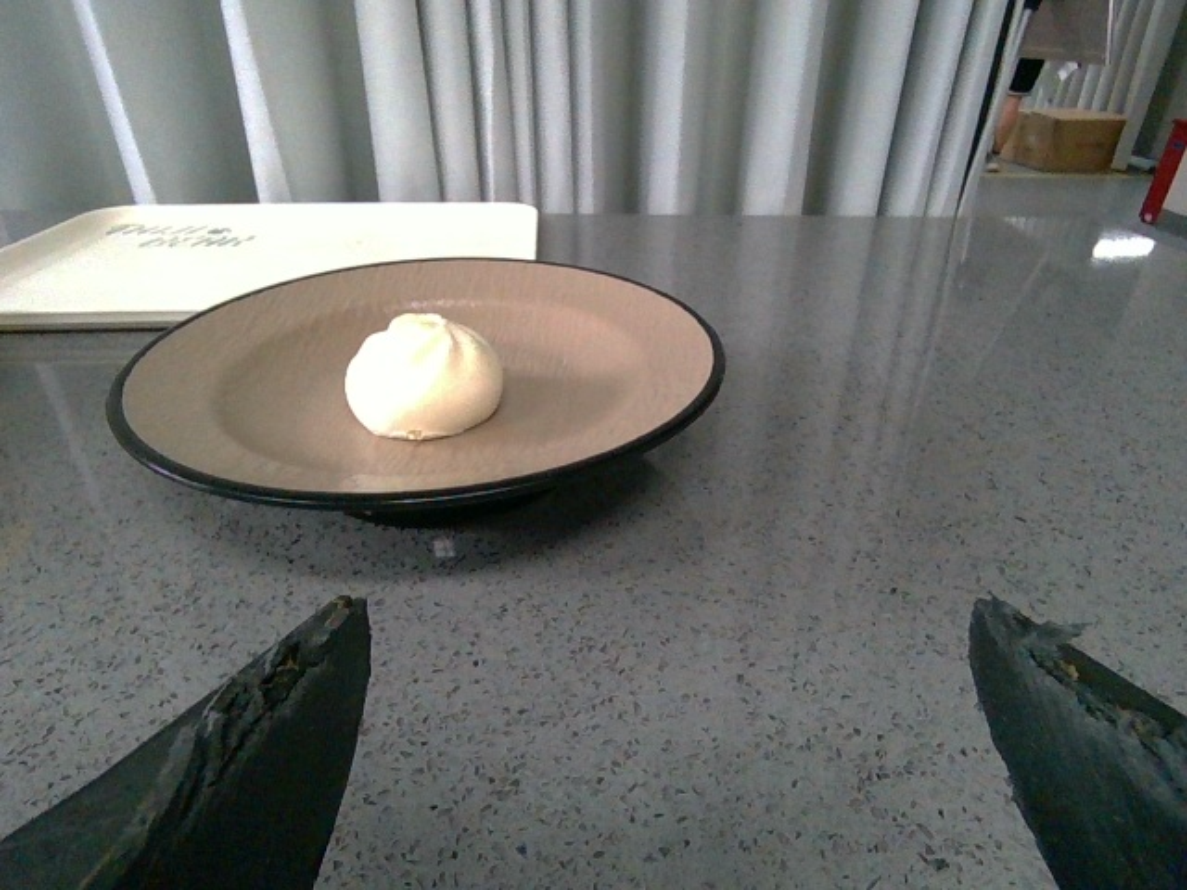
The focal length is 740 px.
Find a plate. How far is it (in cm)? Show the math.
Pixel: (229, 406)
Edge pixels: (107, 410), (723, 363)
Apparent size = √((723 - 107)² + (410 - 363)²) = 618 px
Real size ≈ 20.9 cm
Depth = focal length · real size / apparent size = 740 · 20.9 / 618 = 25.0 cm
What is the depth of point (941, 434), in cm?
33.2
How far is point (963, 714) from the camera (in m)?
0.196
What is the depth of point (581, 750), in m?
0.185
